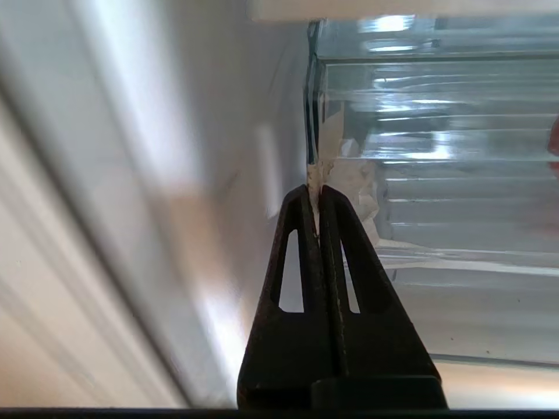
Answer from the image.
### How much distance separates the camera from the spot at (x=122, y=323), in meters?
0.236 meters

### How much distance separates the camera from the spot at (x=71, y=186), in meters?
0.175 meters

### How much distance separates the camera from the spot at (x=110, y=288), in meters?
0.216 meters

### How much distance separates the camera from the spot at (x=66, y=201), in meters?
0.178 meters

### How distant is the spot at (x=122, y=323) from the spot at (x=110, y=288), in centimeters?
3.4 centimeters

